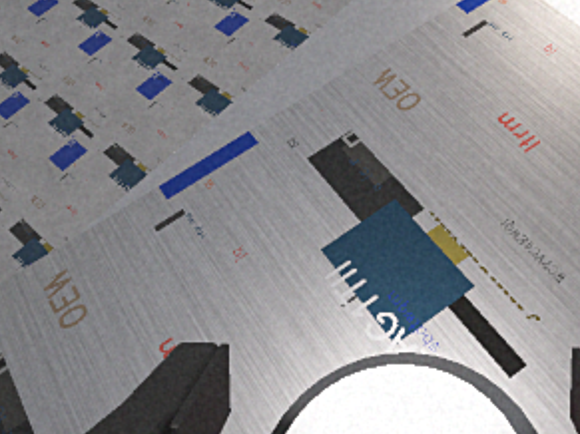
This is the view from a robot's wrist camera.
Query: is the point at column 367, row 34 more distant from the lens than the point at column 567, row 118
True or false?
Result: True
Query: depth of the point at column 523, row 114
Result: 326 mm
Query: what depth is the point at column 323, row 80 at
Result: 365 mm
Query: The point at column 323, row 80 and the point at column 567, row 118: distance?
Result: 116 mm
Query: Measure the straight-line distance from the point at column 367, row 34 to the point at column 523, row 114.
Result: 93 mm
